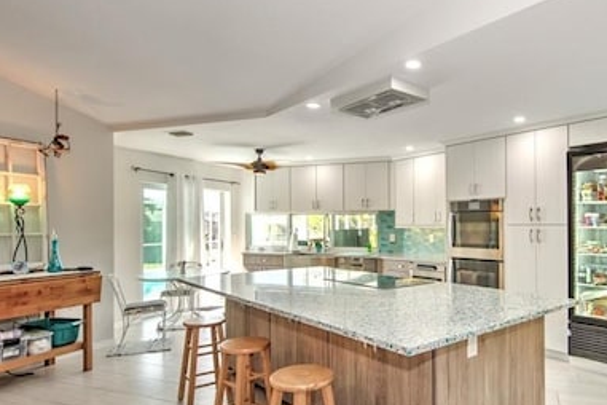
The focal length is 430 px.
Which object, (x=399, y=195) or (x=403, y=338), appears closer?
(x=403, y=338)

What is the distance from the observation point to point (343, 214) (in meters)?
6.88

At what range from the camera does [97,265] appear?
5.18 m

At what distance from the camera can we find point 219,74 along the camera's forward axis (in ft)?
11.8

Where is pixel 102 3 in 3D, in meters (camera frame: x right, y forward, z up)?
(-1.15, 2.87, 1.17)

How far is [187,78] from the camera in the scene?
3.77m

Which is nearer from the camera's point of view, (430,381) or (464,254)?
(430,381)

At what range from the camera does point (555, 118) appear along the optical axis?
372cm

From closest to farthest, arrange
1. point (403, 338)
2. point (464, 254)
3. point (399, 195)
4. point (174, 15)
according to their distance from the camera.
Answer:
point (403, 338)
point (174, 15)
point (464, 254)
point (399, 195)

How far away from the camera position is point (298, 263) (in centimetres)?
683

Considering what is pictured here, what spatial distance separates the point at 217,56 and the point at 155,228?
3911mm

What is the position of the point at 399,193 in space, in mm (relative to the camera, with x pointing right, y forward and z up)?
(1423, 6140, 125)

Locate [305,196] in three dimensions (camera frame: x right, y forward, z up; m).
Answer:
(0.08, 7.06, 0.08)

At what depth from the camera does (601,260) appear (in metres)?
3.57

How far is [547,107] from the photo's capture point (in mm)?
3391

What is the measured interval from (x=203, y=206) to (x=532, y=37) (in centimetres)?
587

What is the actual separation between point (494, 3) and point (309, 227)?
5.70 m

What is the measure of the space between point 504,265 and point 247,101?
3.06 meters

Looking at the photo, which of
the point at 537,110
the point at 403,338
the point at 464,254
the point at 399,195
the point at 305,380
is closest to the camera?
the point at 403,338

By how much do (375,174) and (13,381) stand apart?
464cm

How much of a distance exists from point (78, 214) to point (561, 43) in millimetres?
4789

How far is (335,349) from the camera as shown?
2552mm

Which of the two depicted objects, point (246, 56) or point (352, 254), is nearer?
point (246, 56)
